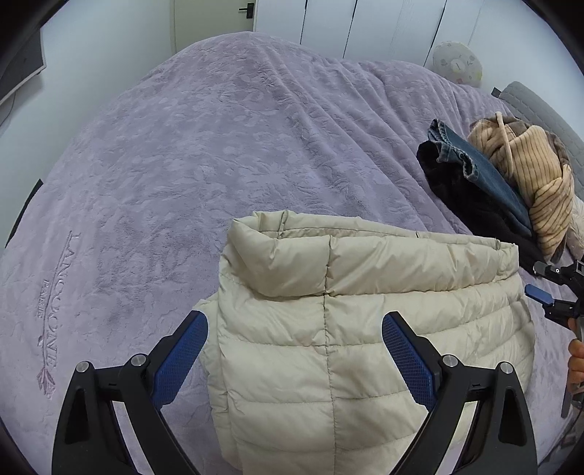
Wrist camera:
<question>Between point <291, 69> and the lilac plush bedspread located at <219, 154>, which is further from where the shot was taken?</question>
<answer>Point <291, 69>.</answer>
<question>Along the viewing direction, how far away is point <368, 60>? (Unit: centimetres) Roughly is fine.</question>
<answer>Approx. 59 centimetres.</answer>
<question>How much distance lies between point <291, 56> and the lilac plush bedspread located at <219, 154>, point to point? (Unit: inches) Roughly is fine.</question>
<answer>Approx. 18 inches.</answer>
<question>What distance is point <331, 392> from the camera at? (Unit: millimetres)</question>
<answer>Approx. 135 millimetres.</answer>
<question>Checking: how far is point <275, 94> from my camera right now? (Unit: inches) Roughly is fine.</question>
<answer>Approx. 16 inches.</answer>
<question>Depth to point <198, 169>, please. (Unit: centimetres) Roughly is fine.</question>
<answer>Approx. 30 centimetres.</answer>
